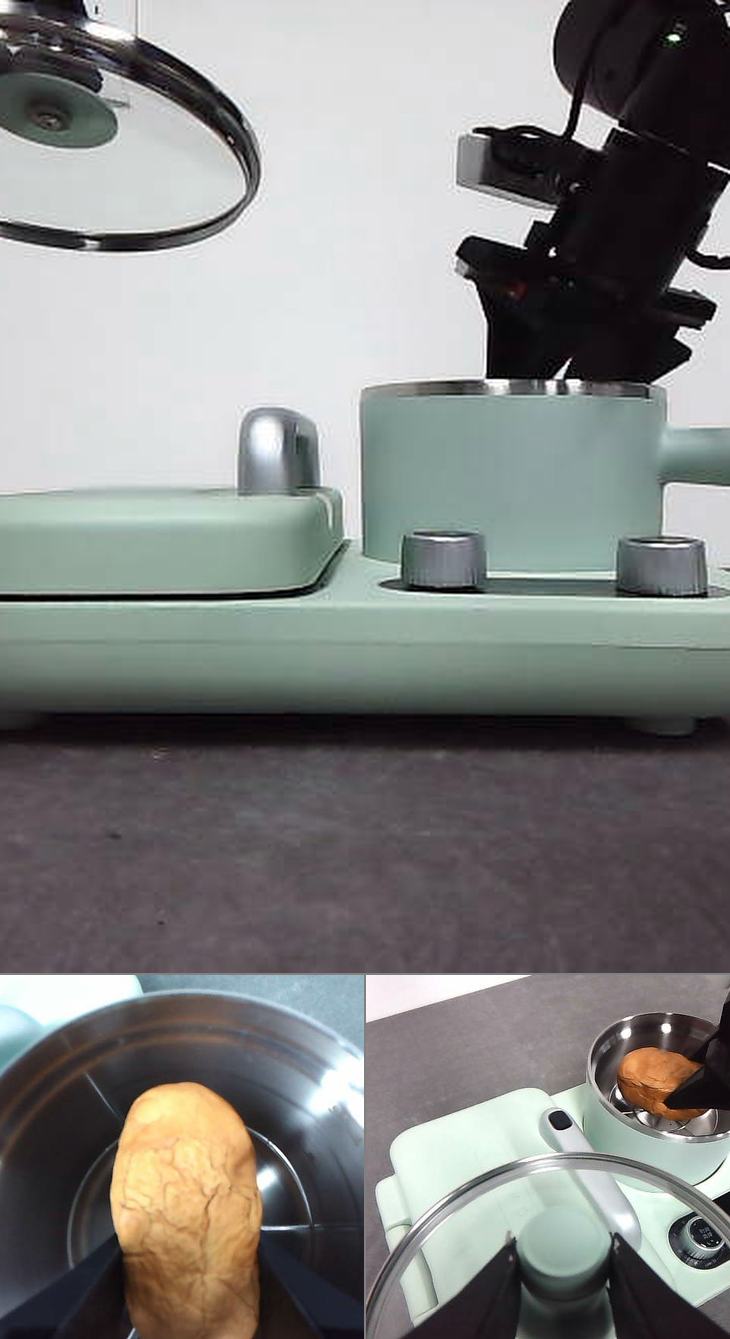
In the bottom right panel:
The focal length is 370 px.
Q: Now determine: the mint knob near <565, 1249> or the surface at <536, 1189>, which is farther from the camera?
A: the surface at <536, 1189>
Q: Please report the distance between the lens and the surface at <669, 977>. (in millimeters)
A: 654 millimeters
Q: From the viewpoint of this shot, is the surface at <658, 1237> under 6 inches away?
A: no
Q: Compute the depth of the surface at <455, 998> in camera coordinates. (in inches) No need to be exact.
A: 25 inches
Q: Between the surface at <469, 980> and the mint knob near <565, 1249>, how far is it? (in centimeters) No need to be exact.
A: 62 centimeters
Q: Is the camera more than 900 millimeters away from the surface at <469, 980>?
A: no
